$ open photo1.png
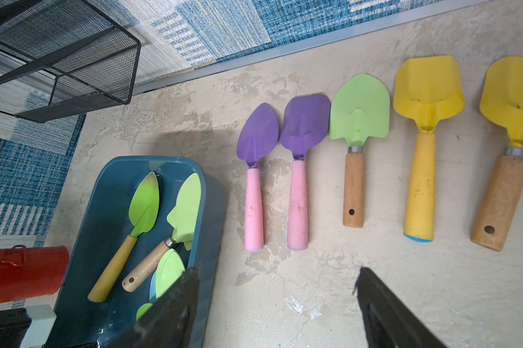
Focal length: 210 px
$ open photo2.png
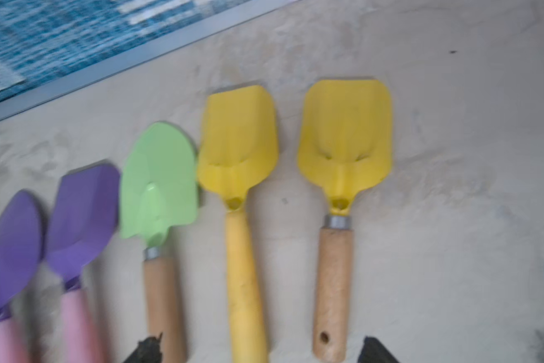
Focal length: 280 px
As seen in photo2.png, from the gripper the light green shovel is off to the left.
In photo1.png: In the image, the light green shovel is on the right.
